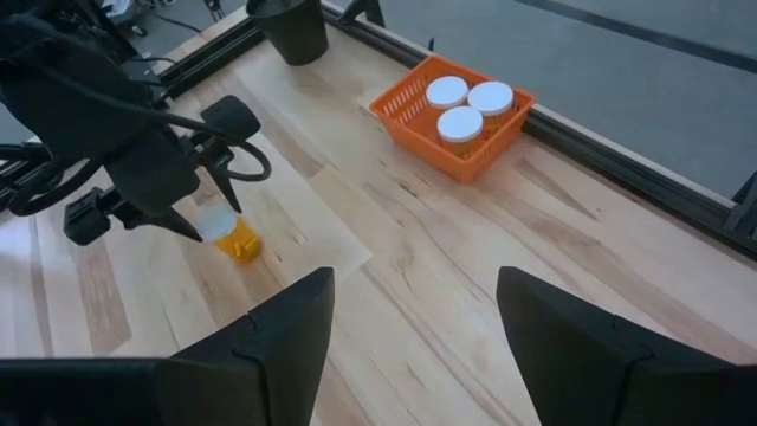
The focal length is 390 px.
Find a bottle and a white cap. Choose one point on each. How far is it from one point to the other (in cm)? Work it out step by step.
Bottle: at (461, 122), depth ≈ 38.5 cm
White cap: at (490, 96), depth ≈ 39.5 cm
Gap across the image ≈ 4.3 cm
Depth gap = 39.5 − 38.5 = 1.0 cm
Straight-line distance = √(gap across the image² + depth gap²) = √(4.3² + 1.0²) = 4.4 cm
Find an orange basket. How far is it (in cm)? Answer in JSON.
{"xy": [403, 110], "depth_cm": 47.8}
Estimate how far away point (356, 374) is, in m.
0.343
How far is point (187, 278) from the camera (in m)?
0.452
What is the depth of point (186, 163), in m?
0.295
